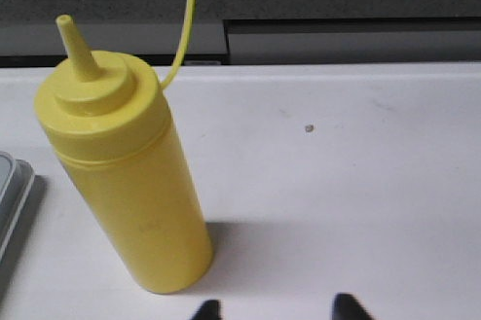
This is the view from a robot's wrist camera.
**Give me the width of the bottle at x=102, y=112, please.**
5.8 cm

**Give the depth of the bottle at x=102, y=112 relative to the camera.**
21.9 cm

